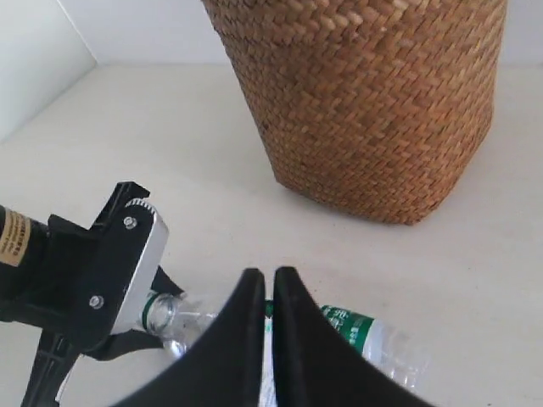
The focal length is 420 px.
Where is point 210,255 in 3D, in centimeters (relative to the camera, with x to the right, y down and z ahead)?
(-5.8, 6.9, 41.2)

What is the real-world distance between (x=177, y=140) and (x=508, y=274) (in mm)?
438

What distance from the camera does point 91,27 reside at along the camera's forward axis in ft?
2.77

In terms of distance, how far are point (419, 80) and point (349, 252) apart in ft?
0.52

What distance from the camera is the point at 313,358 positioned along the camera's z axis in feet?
0.24

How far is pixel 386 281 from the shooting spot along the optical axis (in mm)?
329

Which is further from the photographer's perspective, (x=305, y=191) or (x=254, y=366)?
(x=305, y=191)

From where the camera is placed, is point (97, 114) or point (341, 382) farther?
point (97, 114)

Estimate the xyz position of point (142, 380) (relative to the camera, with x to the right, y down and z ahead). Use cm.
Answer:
(-10.3, 15.7, 34.1)

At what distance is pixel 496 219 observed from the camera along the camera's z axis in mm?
334

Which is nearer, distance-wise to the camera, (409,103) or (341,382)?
(341,382)

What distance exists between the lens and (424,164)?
30.9 cm

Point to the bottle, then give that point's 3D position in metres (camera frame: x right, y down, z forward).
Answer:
(365, 335), at (0.057, 0.090, 0.254)

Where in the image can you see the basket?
(373, 111)

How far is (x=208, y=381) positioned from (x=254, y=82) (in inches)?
10.45

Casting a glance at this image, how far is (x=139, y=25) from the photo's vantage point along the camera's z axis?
0.75m

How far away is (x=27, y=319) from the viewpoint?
244 millimetres

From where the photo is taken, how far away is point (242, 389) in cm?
6.2

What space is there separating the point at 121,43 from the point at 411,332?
763mm
